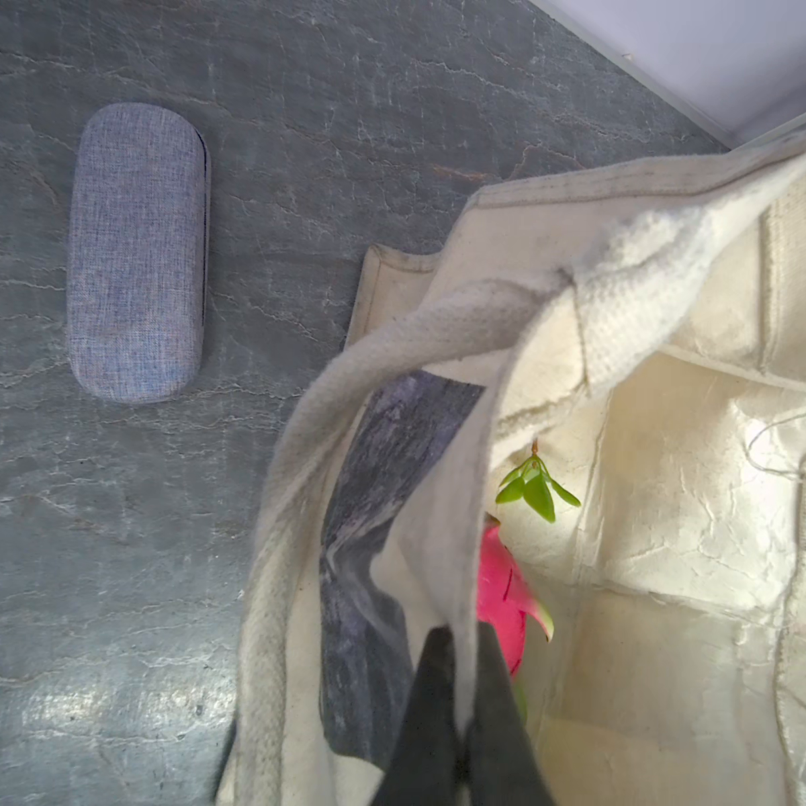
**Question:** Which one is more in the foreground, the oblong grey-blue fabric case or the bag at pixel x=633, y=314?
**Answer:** bag

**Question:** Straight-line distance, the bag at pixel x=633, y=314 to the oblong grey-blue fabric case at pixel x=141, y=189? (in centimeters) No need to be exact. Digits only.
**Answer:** 28

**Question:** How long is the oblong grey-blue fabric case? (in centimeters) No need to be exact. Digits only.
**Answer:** 16

